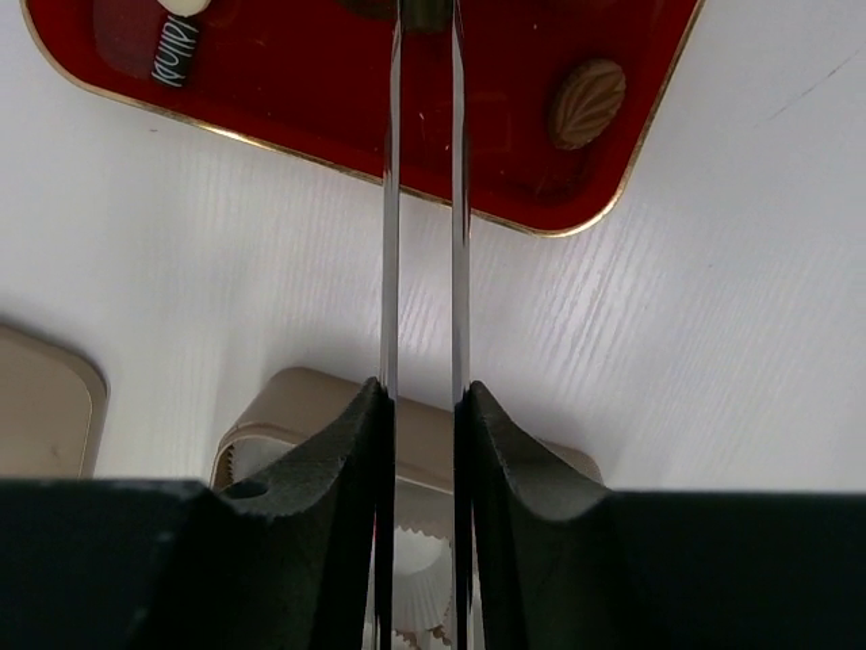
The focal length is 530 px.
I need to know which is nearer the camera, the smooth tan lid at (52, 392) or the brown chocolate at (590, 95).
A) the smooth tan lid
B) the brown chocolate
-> B) the brown chocolate
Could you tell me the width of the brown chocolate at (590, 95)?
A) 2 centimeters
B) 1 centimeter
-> A) 2 centimeters
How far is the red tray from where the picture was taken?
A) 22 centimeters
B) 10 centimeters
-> A) 22 centimeters
